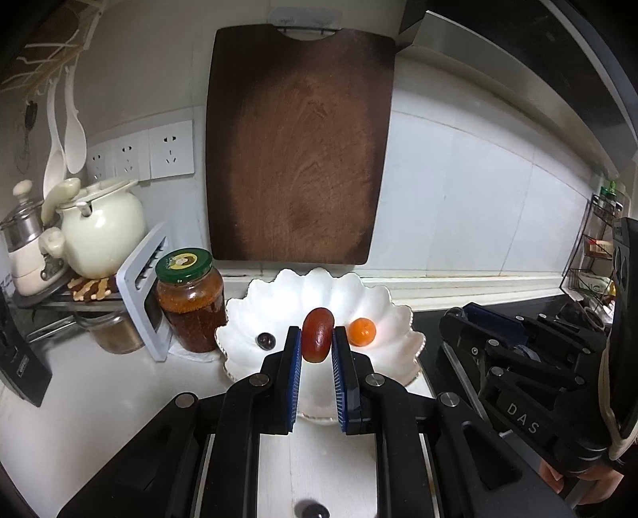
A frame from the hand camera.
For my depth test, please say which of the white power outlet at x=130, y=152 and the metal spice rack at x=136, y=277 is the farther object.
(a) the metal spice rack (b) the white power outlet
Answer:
b
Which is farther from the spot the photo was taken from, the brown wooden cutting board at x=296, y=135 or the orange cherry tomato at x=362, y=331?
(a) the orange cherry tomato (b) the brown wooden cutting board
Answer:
a
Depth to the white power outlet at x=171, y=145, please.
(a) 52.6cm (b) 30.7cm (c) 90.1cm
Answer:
b
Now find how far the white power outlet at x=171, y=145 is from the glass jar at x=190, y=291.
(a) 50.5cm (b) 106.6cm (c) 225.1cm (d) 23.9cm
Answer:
d
